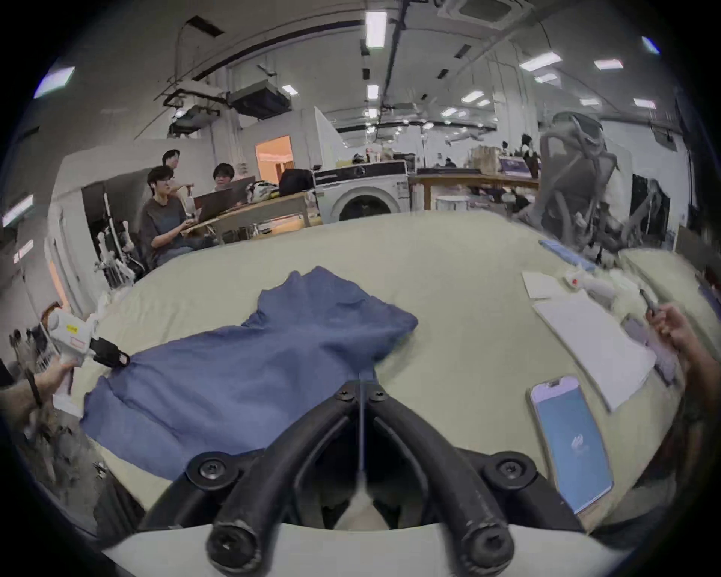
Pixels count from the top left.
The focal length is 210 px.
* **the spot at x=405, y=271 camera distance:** 442 mm.
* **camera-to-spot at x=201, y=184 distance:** 4190 mm.
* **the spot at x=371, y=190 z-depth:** 1241 mm.
